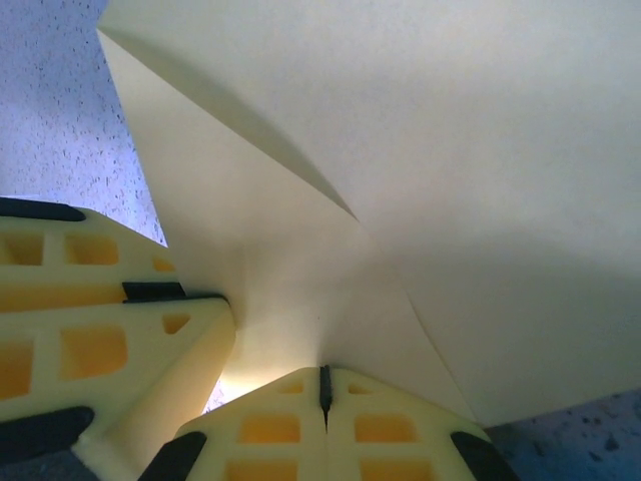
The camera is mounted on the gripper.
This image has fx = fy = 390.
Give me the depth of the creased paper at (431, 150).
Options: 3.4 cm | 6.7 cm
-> 6.7 cm
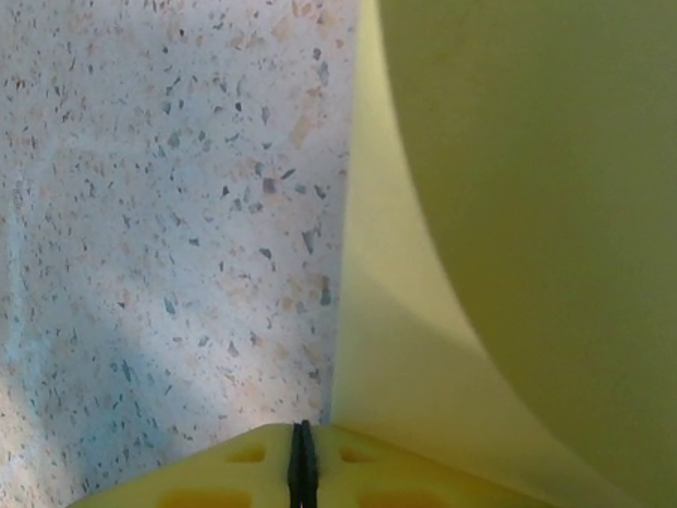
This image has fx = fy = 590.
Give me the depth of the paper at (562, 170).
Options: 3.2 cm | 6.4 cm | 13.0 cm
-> 6.4 cm
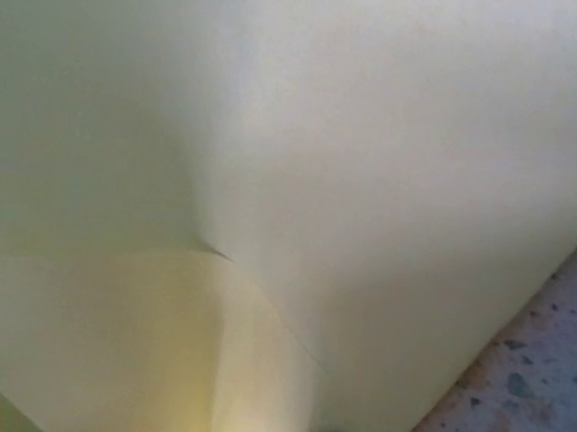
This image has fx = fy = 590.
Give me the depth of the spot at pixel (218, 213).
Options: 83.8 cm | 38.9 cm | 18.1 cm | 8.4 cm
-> 8.4 cm
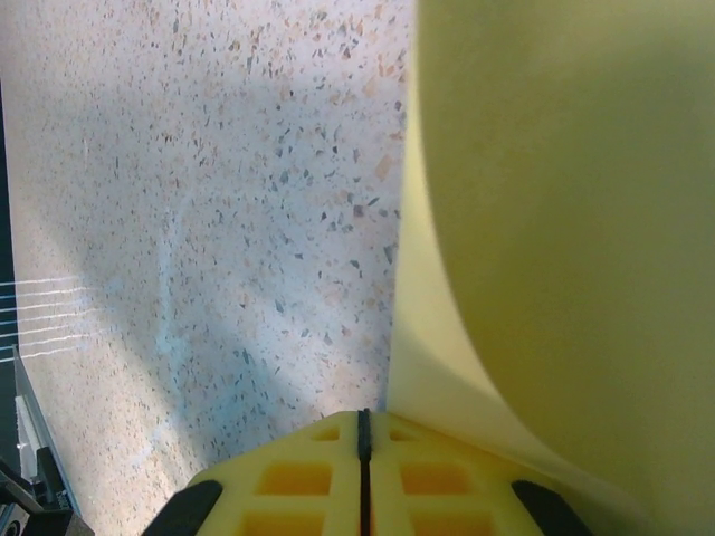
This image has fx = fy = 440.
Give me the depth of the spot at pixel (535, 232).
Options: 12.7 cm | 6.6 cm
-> 6.6 cm
